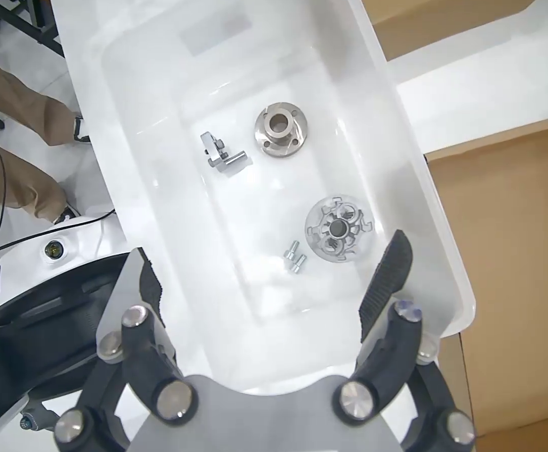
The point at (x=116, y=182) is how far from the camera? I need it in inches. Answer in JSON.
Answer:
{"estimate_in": 11.9}
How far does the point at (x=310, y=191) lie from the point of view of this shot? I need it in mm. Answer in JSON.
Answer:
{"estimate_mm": 270}
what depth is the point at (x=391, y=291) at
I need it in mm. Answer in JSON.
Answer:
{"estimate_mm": 84}
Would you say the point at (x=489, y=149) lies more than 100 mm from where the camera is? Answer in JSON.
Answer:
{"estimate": true}
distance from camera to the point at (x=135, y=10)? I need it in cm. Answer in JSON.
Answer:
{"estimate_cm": 28.5}
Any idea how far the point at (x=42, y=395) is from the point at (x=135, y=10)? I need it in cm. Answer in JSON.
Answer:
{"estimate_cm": 87.9}
